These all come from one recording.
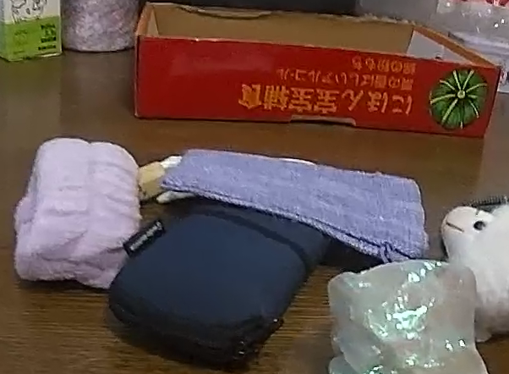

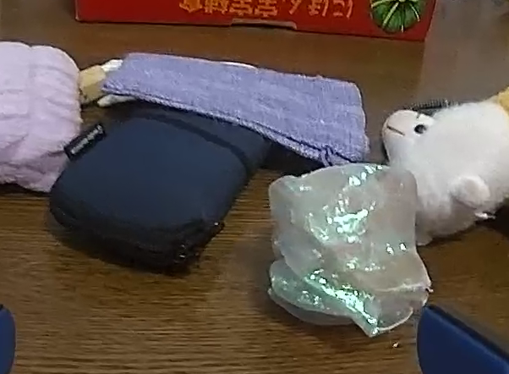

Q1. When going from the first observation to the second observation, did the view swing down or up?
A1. Down

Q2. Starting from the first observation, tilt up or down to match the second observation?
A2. Down

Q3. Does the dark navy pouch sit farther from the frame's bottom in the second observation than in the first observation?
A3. Yes

